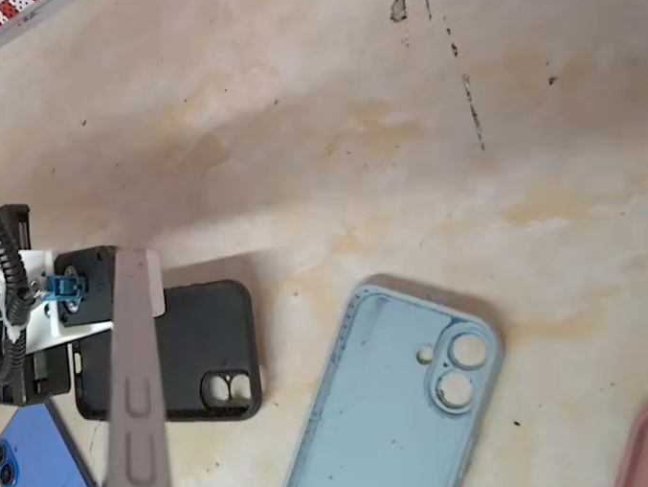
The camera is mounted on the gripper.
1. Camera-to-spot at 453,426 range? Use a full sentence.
The spot at 453,426 is at a depth of 0.328 m.
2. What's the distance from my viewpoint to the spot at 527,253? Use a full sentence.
The camera is separated from the spot at 527,253 by 0.336 m.
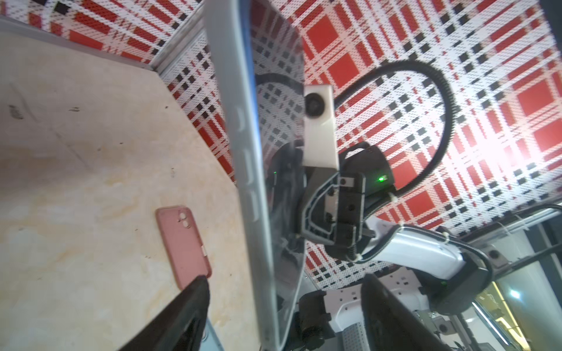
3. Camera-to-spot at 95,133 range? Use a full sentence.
The spot at 95,133 is at a depth of 0.356 m.
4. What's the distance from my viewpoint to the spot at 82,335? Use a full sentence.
The camera is separated from the spot at 82,335 by 0.226 m.
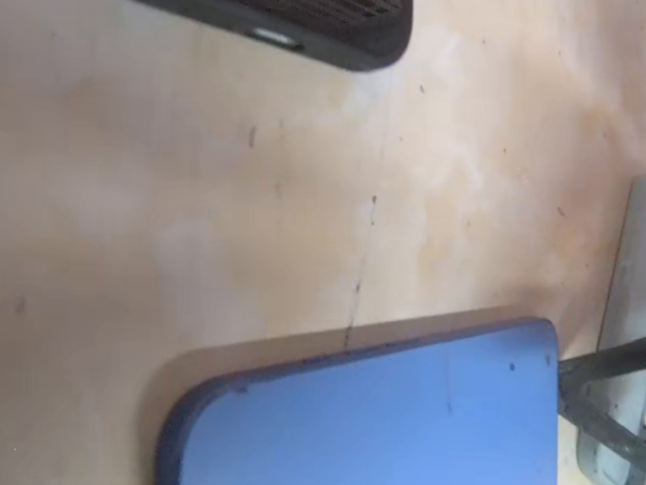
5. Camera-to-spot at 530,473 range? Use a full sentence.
The spot at 530,473 is at a depth of 0.178 m.
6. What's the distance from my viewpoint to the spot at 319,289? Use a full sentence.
The camera is separated from the spot at 319,289 by 0.129 m.
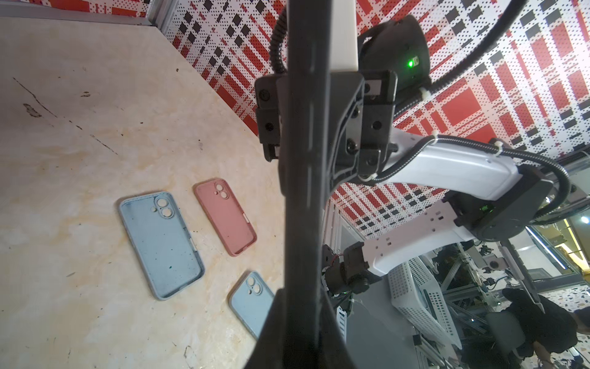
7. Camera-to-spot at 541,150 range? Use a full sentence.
The spot at 541,150 is at a depth of 0.563 m.
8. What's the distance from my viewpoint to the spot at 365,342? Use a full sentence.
The camera is separated from the spot at 365,342 by 0.545 m.
